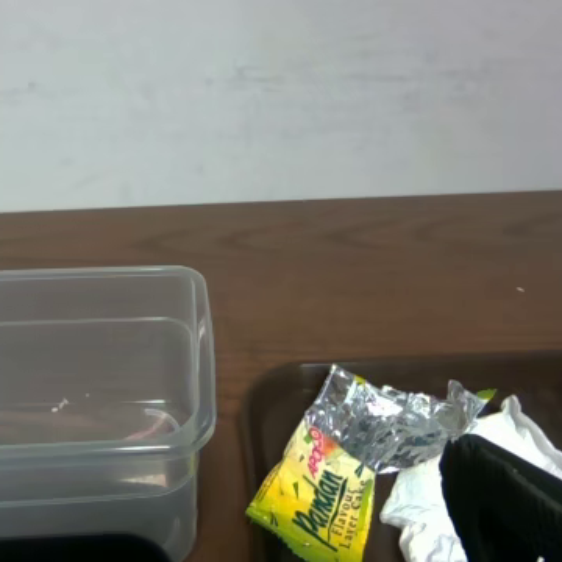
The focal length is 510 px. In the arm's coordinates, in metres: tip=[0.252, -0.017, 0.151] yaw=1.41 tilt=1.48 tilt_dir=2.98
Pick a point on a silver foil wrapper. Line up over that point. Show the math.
Silver foil wrapper: pixel (392, 426)
Where the gripper would land: below the image
Error right in the image ~ 0.104 m
Error up in the image ~ 0.140 m
Image right, in the arm's axes = (cos(yaw), sin(yaw)) = (cos(1.41), sin(1.41)) = (0.160, 0.987)
Image up, in the arm's axes = (-sin(yaw), cos(yaw)) = (-0.987, 0.160)
Move = error right * image right + error up * image up = 0.104 * (0.160, 0.987) + 0.140 * (-0.987, 0.160) = (-0.122, 0.125) m
Goal = tip + move = (0.252, -0.017) + (-0.122, 0.125) = (0.130, 0.108) m
Length of the move = sqrt((-0.122)**2 + 0.125**2) = 0.175 m
Lined up before the move (within 0.02 m)? 0.175 >= 0.02, so no
